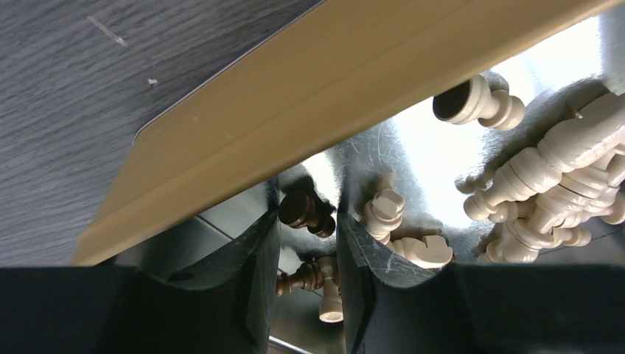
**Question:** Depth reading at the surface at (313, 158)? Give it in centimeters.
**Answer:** 13

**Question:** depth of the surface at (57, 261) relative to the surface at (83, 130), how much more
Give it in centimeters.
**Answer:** 7

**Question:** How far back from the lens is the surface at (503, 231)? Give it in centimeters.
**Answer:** 15

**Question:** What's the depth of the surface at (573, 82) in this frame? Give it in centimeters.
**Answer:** 10

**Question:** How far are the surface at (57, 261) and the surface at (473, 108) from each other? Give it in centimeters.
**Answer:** 23

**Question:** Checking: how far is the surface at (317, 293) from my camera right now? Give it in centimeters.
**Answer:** 21

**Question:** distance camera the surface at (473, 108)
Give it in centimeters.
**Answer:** 9

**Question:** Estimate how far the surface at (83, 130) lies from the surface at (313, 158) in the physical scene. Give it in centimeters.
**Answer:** 9

